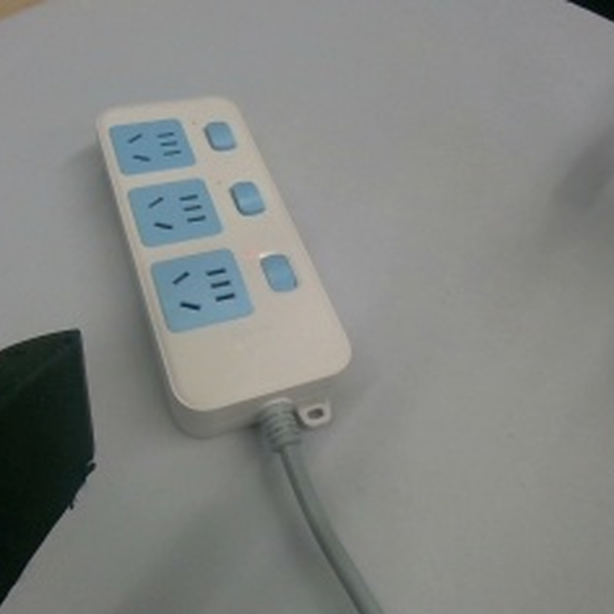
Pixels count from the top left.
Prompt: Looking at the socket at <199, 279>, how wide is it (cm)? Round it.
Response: That'd be about 3 cm.

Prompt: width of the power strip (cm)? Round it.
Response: Around 7 cm across.

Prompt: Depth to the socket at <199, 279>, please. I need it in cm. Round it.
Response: Around 23 cm.

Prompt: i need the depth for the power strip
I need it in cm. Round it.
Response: It's roughly 22 cm from the lens.

